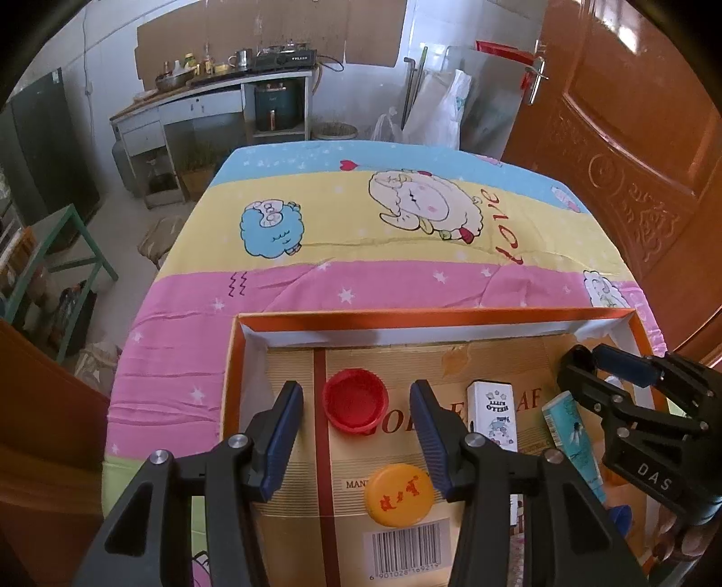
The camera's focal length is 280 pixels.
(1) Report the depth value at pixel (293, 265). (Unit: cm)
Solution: Around 18.2 cm.
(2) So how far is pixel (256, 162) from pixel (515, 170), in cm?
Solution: Around 36.2 cm.
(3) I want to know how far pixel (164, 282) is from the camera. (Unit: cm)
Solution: Around 16.5 cm.
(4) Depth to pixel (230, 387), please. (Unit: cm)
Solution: Around 10.3 cm.
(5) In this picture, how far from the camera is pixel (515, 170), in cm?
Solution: Around 32.8 cm.
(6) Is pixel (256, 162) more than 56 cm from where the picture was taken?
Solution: No.
